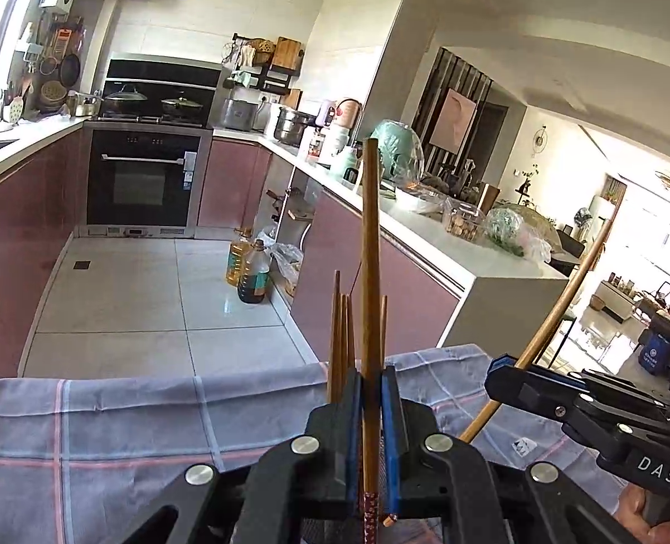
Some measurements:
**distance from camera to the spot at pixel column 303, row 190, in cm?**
Approx. 171 cm

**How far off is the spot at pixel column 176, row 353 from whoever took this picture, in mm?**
Approx. 1348 mm

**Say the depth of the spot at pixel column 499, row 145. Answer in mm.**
Approx. 4075 mm

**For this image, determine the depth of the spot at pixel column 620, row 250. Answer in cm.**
Approx. 426 cm

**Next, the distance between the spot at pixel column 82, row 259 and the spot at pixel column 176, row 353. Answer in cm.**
Approx. 103 cm

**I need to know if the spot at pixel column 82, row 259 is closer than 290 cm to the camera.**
Yep

